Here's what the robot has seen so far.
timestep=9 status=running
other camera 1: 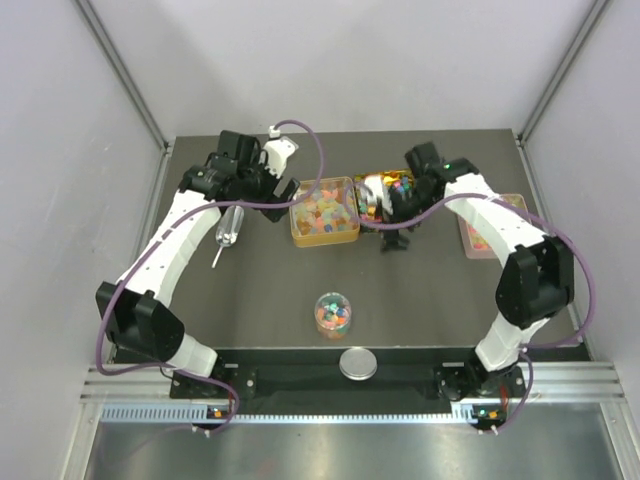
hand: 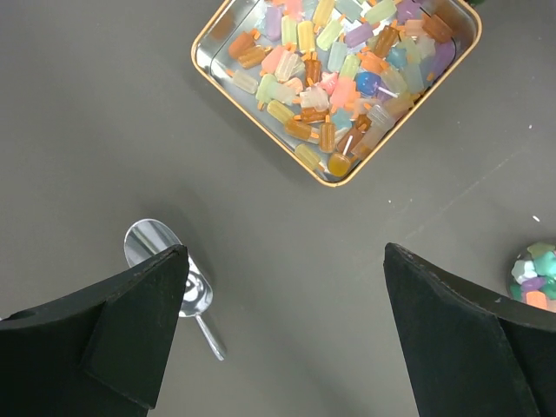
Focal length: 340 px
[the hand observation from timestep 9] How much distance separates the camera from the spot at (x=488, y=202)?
The spot at (x=488, y=202) sits about 13.2in away.

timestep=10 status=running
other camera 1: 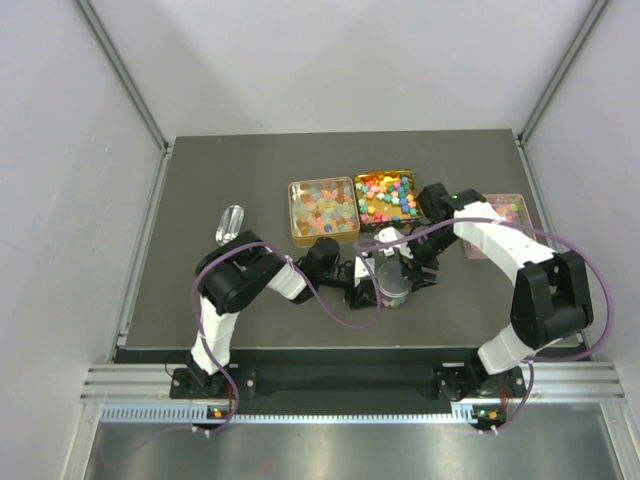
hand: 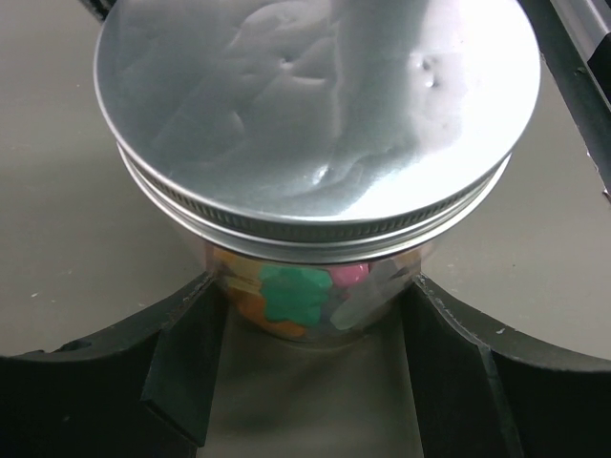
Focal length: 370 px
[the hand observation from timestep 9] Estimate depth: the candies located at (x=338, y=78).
Its depth is about 12.9in.

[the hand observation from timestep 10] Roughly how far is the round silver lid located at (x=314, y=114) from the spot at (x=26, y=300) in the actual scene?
Around 6.1in, point to point.

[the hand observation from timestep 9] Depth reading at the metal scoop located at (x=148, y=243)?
I'd say 12.5in.

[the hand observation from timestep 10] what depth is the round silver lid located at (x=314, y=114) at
2.4in from the camera.

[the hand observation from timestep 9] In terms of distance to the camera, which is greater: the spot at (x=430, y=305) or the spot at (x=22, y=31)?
The spot at (x=22, y=31) is farther.

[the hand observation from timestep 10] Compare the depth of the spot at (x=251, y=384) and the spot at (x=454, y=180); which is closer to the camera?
The spot at (x=454, y=180), it seems.

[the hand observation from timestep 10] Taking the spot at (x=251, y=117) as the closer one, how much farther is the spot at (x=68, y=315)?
Around 3.4in deeper.

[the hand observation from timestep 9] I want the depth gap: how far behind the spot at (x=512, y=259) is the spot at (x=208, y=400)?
2.4in, approximately.

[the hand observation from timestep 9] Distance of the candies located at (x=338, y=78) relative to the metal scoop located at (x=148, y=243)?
About 9.5in, straight-line.

